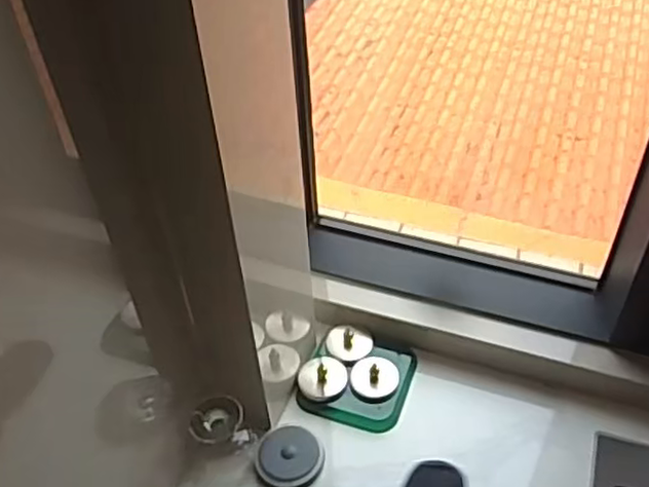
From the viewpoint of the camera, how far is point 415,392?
970 mm

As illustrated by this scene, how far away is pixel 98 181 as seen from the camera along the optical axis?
66.0cm

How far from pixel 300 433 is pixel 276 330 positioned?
180 mm

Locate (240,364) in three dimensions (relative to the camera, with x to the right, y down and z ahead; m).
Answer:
(-0.097, 0.142, 0.815)

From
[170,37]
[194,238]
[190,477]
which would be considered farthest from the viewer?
[190,477]

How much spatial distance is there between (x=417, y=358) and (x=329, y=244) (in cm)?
23.8

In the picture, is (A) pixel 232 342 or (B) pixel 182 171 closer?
(B) pixel 182 171

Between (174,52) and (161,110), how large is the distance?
6.3 centimetres

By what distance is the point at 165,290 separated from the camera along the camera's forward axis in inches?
30.39

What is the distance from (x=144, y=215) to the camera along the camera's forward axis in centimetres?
68.8

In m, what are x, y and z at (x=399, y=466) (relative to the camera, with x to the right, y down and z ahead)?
(0.099, 0.290, 0.884)

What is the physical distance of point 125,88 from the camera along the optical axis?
22.62 inches

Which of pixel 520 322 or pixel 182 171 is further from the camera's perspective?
pixel 520 322

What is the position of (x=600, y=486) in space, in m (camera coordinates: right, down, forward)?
(0.352, 0.311, 0.847)

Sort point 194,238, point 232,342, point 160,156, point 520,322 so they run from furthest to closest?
point 520,322 → point 232,342 → point 194,238 → point 160,156

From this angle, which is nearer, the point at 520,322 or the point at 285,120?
the point at 285,120

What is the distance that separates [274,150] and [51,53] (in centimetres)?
26.6

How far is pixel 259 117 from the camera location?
2.392ft

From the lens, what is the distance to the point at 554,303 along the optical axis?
38.03 inches

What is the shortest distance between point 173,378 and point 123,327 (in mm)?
240

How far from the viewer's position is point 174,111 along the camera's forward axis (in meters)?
0.586

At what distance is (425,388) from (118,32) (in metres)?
0.648

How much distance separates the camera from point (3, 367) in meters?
1.012
